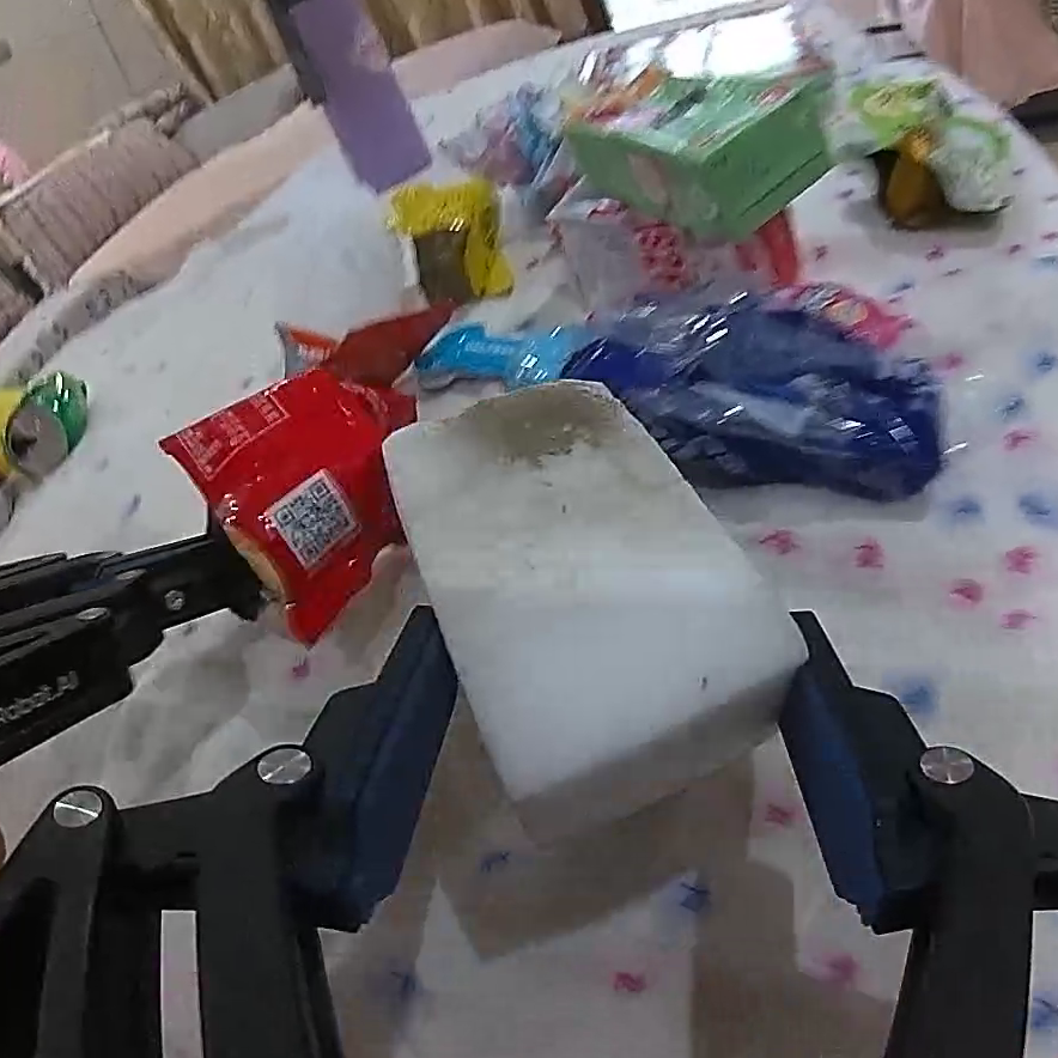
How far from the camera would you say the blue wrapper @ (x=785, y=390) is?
Roughly 7 inches.
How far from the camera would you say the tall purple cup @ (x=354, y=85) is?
Roughly 18 inches.
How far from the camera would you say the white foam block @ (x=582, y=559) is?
Roughly 4 inches.
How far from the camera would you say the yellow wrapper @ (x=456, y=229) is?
Roughly 12 inches.
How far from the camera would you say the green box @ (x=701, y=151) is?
Roughly 7 inches.
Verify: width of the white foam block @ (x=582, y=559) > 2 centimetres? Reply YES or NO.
YES.
